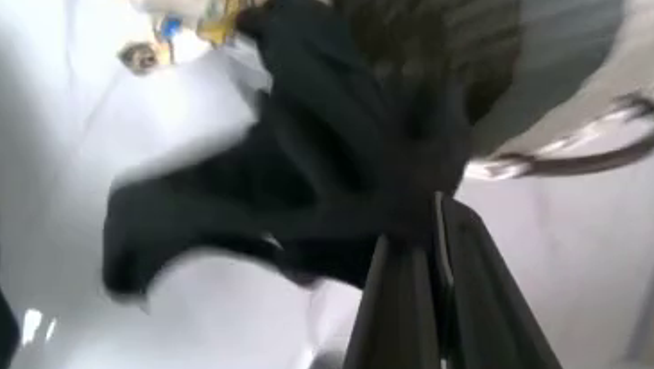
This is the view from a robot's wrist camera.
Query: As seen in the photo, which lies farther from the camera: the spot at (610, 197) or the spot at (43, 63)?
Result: The spot at (610, 197)
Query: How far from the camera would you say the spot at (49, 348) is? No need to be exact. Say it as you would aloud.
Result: Twenty-eight inches
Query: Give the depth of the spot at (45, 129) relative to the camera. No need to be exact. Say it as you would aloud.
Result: Twenty-eight inches
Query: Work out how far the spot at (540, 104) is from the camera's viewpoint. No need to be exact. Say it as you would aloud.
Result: Twenty-four inches
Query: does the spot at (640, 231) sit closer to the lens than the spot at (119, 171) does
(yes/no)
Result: No
